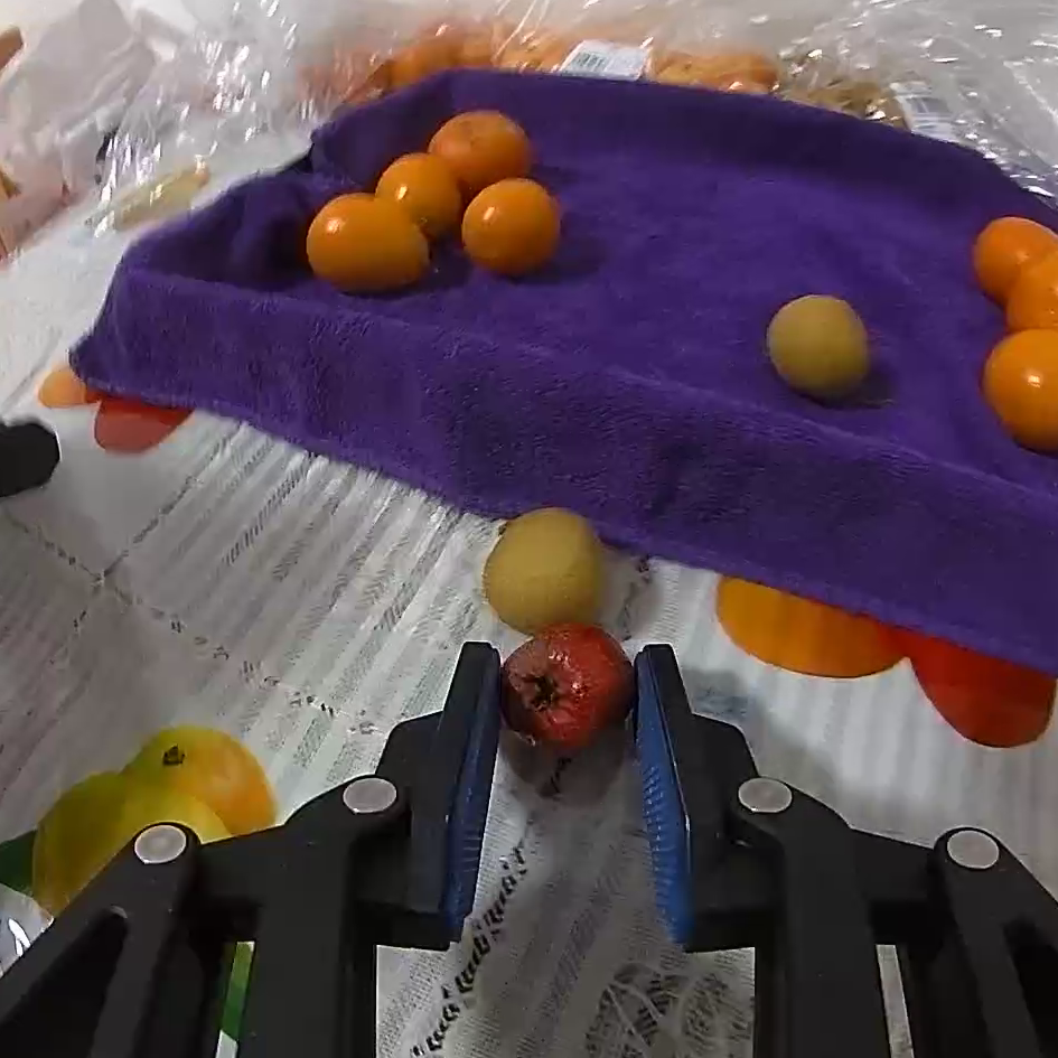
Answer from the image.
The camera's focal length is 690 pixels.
Is the small red fruit at [565, 691]'s center x pixel coordinate less than the yellow-green fruit at [817, 346]'s? yes
If someone said the small red fruit at [565, 691] is nearer the camera than the yellow-green fruit at [817, 346], would they be wrong or right? right
With scissors working down from the picture's top, which of the small red fruit at [565, 691] or the yellow-green fruit at [817, 346] do they reach first? the yellow-green fruit
Approaching the small red fruit at [565, 691] to sweep it apart from the yellow-green fruit at [817, 346]: come at it from the left or right, in camera terms? right
